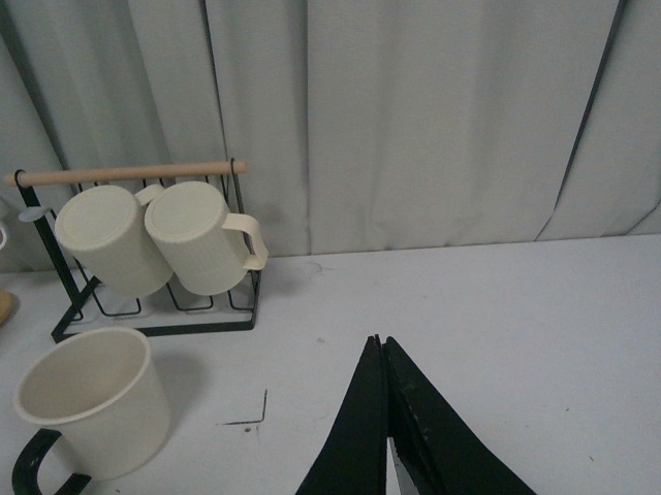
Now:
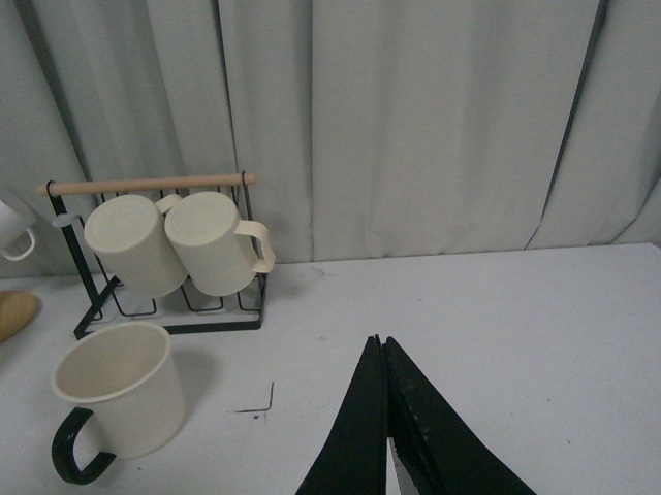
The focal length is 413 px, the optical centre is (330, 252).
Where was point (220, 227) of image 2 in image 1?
[206, 221]
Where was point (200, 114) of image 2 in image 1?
[185, 96]
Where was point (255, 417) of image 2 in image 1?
[247, 429]
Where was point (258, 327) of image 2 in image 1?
[251, 327]
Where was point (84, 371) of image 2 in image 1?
[54, 384]
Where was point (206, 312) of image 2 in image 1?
[194, 312]
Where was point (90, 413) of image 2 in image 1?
[58, 434]
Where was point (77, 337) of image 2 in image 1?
[55, 341]
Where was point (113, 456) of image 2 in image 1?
[87, 478]
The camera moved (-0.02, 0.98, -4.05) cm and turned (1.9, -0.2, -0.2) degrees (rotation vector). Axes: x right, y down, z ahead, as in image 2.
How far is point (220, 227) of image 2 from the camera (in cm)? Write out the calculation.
In image 1: (206, 221)
Lens distortion: small
Corrected for the turn = (206, 221) rotated by (-1.9, 0.2, 0.2) degrees = (208, 234)
Disparity in x = 208 - 220 = -12 px
Pixels from centre = 208 - 330 = -122 px
Depth = (focal length * move right - pixels from centre * move ahead) / disparity = (413 * (-0.02) - (-122) * (-4.05)) / (-12) = (-8.26 - 494.1) / (-12) = -502.36 / (-12) = 41.9 cm
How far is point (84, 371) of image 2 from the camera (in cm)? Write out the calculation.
In image 1: (54, 384)
Lens distortion: small
Corrected for the turn = (54, 384) rotated by (-1.9, 0.2, 0.2) degrees = (53, 398)
Disparity in x = 53 - 84 = -31 px
Pixels from centre = 53 - 330 = -277 px
Depth = (focal length * move right - pixels from centre * move ahead) / disparity = (413 * (-0.02) - (-277) * (-4.05)) / (-31) = (-8.26 - 1121.85) / (-31) = -1130.11 / (-31) = 36.5 cm
